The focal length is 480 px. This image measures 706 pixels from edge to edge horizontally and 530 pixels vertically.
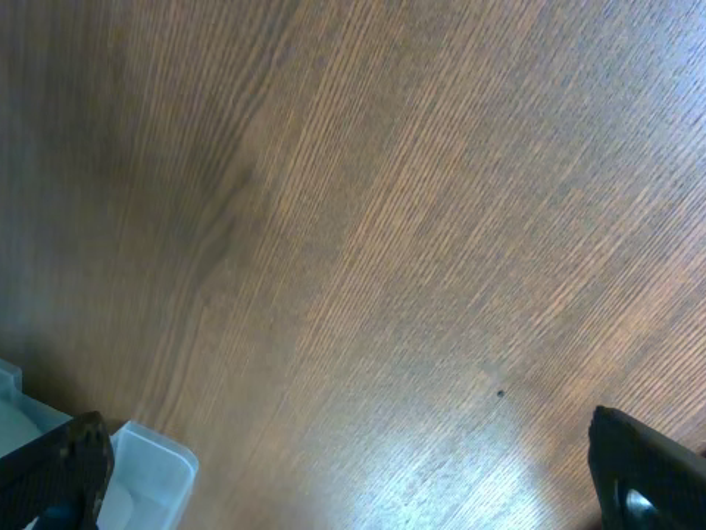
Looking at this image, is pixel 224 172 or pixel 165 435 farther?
pixel 165 435

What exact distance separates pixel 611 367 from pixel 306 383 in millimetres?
190

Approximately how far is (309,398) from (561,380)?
0.164 m

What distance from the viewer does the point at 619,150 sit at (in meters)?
0.228

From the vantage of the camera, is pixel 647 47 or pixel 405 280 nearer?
pixel 647 47

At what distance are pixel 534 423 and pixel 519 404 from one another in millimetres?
17

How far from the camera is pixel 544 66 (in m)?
0.220

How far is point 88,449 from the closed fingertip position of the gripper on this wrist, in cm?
4.8

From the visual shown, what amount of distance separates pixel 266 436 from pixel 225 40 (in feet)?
0.899

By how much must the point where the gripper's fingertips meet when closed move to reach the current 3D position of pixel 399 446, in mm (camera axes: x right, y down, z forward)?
(36, 93, 242)

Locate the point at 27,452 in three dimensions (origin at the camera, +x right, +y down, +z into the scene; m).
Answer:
(-0.053, 0.031, 0.076)

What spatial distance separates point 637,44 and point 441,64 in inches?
3.29

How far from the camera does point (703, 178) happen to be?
225 mm

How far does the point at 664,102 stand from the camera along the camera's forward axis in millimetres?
216

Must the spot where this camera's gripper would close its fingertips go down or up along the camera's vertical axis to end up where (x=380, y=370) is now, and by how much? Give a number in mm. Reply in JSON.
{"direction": "down", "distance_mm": 34}

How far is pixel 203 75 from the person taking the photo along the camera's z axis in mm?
256

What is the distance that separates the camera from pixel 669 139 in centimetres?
22.1

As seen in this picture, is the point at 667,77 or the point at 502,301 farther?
the point at 502,301

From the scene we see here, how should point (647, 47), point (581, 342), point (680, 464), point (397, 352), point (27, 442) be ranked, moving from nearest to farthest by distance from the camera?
point (680, 464) → point (647, 47) → point (581, 342) → point (397, 352) → point (27, 442)

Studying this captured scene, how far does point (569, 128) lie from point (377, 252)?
117mm

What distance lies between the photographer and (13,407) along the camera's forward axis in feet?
1.292

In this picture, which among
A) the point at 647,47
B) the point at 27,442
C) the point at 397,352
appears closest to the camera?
the point at 647,47

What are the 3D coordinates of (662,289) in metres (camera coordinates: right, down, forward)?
(0.161, 0.013, 0.251)

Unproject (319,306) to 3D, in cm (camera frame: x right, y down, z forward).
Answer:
(-2.1, 2.7, 30.2)

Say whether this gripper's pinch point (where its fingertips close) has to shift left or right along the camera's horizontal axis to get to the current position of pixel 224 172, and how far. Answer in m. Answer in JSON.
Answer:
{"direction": "left", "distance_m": 0.073}

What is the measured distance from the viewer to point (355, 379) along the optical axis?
0.320 metres

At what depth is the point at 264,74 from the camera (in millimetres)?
249
